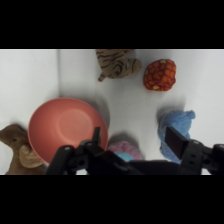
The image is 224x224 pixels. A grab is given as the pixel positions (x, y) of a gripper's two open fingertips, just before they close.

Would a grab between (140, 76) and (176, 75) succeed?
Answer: Yes

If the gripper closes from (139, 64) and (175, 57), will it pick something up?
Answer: No

